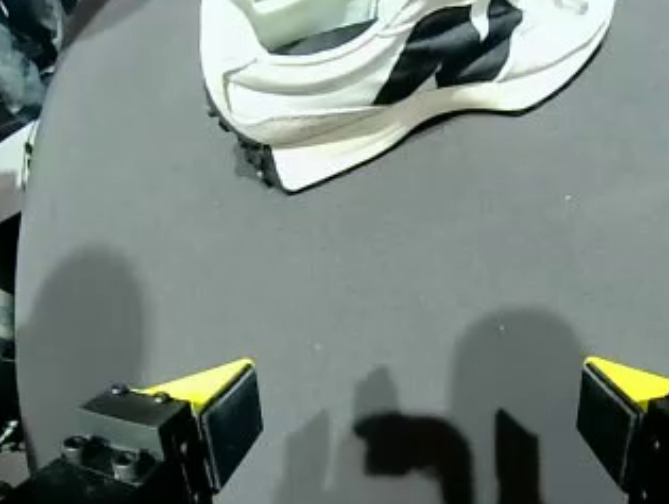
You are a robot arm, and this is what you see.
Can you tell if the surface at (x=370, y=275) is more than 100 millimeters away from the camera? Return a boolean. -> True
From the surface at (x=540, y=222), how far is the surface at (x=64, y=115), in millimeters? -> I'd say 429 millimeters.
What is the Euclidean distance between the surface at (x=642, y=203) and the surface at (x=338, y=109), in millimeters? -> The distance is about 188 millimeters.
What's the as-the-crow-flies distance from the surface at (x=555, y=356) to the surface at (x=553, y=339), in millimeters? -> It comes to 9 millimeters.
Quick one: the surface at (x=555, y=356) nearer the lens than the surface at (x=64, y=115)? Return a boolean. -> True
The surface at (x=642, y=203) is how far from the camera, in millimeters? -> Around 223 millimeters.
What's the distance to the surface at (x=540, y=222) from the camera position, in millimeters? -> Somewhere near 236 millimeters.
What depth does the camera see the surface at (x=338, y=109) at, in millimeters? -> It's roughly 228 millimeters from the lens.
